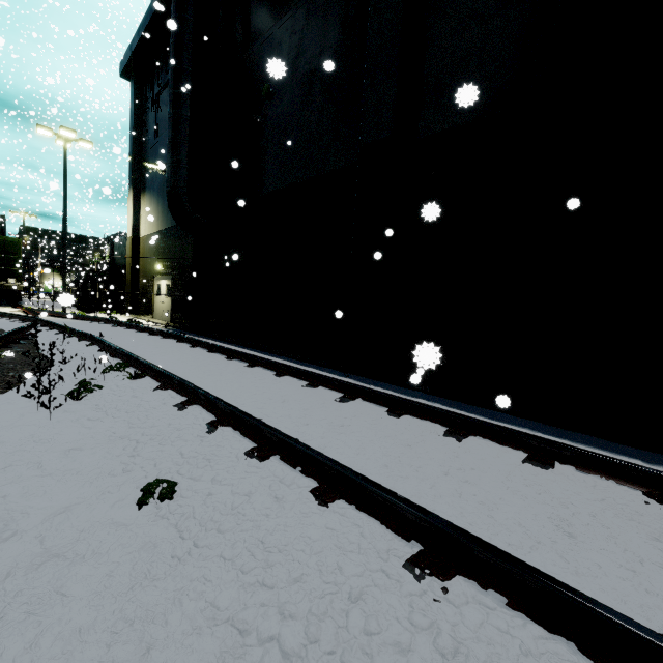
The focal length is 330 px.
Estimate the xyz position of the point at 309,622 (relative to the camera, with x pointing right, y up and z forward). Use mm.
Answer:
(-101, -1317, 1502)

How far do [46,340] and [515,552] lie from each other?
10585mm

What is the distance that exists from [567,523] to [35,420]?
5.13 m

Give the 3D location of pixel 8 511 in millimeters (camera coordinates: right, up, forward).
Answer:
(-2116, -1179, 2174)

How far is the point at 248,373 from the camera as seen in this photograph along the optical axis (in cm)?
633

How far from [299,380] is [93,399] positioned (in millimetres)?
3052

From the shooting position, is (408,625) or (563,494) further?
(563,494)

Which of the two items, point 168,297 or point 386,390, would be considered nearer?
point 386,390

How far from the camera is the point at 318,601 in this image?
62.9 inches

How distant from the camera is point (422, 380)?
681 centimetres

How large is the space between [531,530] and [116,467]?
3.21 meters

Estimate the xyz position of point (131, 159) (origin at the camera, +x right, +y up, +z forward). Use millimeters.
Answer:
(-12595, 10837, 20828)

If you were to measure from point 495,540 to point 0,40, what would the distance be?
1021 cm

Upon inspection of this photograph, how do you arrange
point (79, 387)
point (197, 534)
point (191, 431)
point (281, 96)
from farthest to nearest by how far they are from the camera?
point (281, 96)
point (79, 387)
point (191, 431)
point (197, 534)

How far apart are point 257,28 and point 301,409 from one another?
45.0 feet

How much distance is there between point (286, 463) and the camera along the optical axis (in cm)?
281

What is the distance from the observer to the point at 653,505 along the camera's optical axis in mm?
2553

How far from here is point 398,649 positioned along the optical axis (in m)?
1.37

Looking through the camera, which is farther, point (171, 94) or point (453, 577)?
point (171, 94)

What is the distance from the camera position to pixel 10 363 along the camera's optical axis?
5977 millimetres

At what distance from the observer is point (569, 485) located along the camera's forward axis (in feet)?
9.37

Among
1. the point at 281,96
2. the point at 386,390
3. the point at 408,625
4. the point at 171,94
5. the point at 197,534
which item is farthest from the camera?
the point at 171,94

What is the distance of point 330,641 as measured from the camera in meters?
1.42
